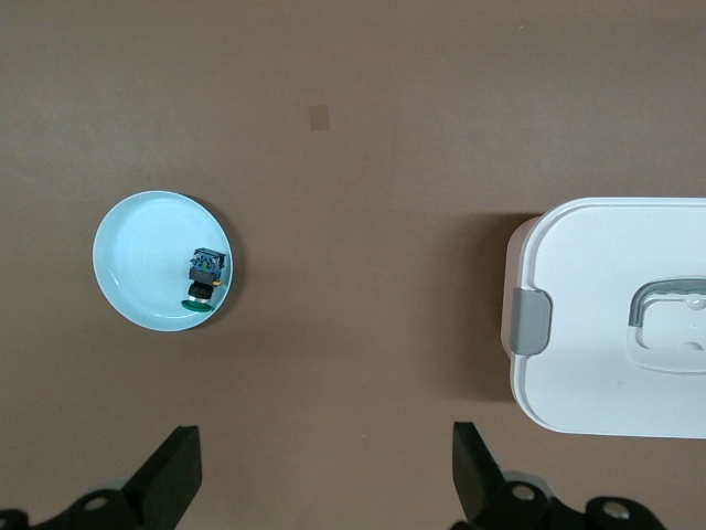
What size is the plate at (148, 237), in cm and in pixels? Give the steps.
Physical size: about 18.5 cm
Edge pixels: (162, 191), (162, 330)
Size in pixels = 330 - 191 = 139 px
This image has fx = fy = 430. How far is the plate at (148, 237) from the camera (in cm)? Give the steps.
Distance = focal length * physical size / size in pixels = 430 * 18.5 / 139 = 57.2 cm
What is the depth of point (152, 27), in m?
0.52
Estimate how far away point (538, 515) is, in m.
0.10
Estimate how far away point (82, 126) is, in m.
0.55
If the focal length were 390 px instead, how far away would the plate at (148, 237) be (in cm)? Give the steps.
Distance = focal length * physical size / size in pixels = 390 * 18.5 / 139 = 51.9 cm
